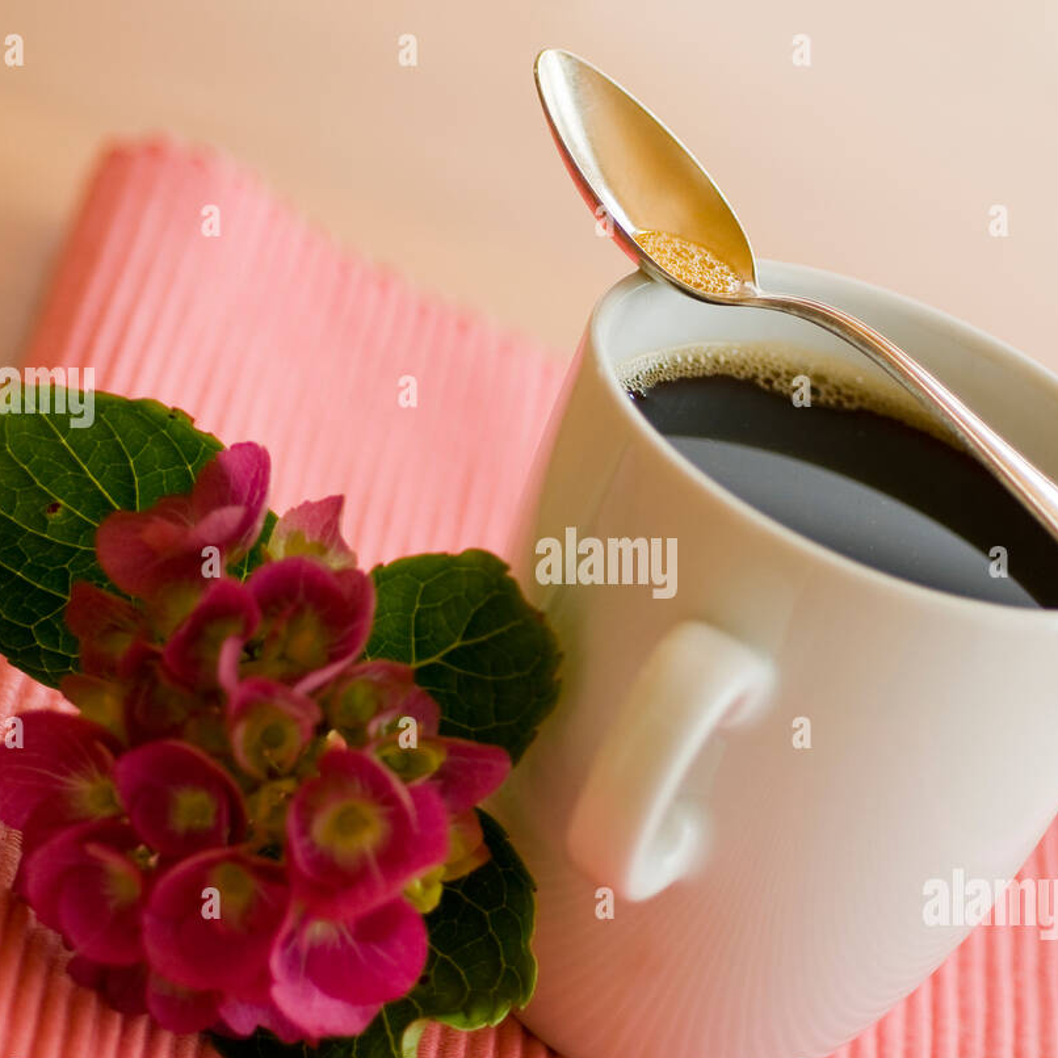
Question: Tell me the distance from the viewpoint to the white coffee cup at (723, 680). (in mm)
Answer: 269 millimetres

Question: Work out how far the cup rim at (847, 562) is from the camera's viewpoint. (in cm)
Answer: 26.5 centimetres

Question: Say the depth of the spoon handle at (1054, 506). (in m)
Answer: 0.288 metres

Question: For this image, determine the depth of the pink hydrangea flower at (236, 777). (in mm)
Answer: 272 millimetres

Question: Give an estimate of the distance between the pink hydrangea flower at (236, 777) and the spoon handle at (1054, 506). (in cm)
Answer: 11.0 centimetres

